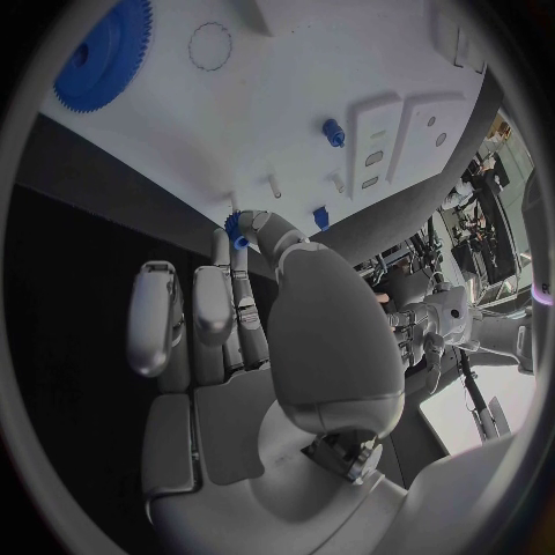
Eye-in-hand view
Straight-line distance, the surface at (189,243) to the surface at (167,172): 0.10 metres.
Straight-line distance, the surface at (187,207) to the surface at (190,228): 0.03 metres.
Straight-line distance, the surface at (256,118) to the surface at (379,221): 0.34 metres.
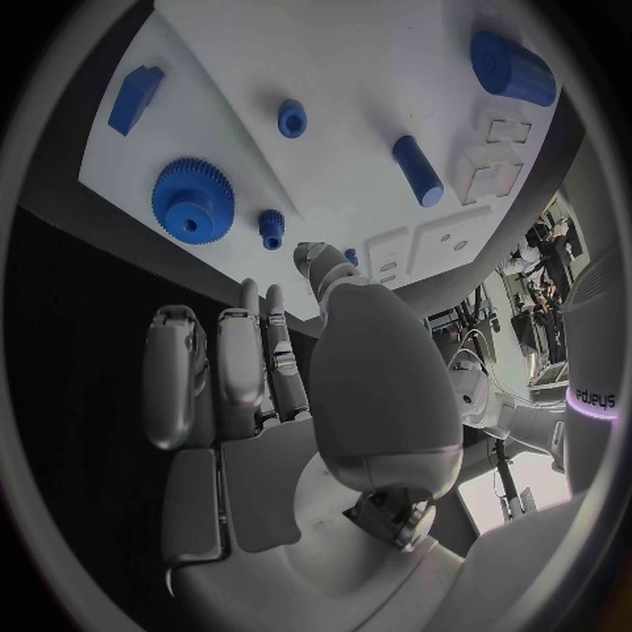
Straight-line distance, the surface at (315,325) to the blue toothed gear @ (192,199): 0.39 metres.
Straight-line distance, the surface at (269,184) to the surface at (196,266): 0.12 metres.
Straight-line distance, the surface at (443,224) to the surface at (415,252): 0.05 metres.
